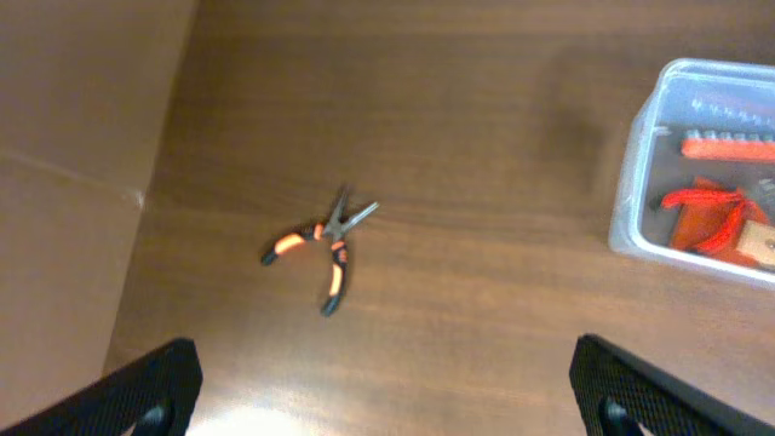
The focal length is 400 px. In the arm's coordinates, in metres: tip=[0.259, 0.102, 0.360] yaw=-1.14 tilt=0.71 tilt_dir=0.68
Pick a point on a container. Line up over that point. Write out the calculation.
Container: pixel (711, 96)
Where the gripper would land: (455, 321)
Gap right in the image ≈ 0.242 m
Gap up in the image ≈ 0.201 m
Image right, in the arm's axes = (cos(yaw), sin(yaw)) = (cos(-1.14), sin(-1.14)) = (0.418, -0.909)
Image up, in the arm's axes = (-sin(yaw), cos(yaw)) = (0.909, 0.418)
Move = gap right × image right + gap up × image up = 0.242 × (0.418, -0.909) + 0.201 × (0.909, 0.418) = (0.284, -0.136) m
Goal = tip + move = (0.259, 0.102) + (0.284, -0.136) = (0.543, -0.034) m
Distance to move = √(0.284² + (-0.136)²) = 0.315 m
Lined up before moving (within 0.02 m)? 0.315 ≥ 0.02, so no
